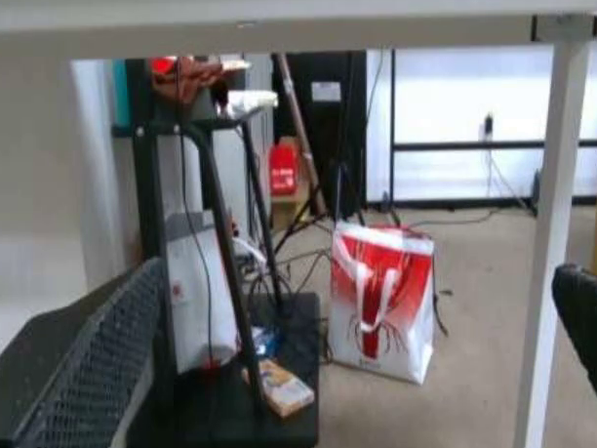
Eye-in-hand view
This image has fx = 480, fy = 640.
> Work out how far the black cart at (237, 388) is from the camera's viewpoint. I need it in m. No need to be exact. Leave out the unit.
1.2
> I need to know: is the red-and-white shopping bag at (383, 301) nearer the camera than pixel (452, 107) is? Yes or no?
yes
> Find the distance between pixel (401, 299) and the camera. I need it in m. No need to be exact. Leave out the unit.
1.3
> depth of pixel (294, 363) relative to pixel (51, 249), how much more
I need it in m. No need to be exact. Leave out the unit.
0.4
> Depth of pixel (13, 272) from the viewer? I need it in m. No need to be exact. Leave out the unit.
0.9
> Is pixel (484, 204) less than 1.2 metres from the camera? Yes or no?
no
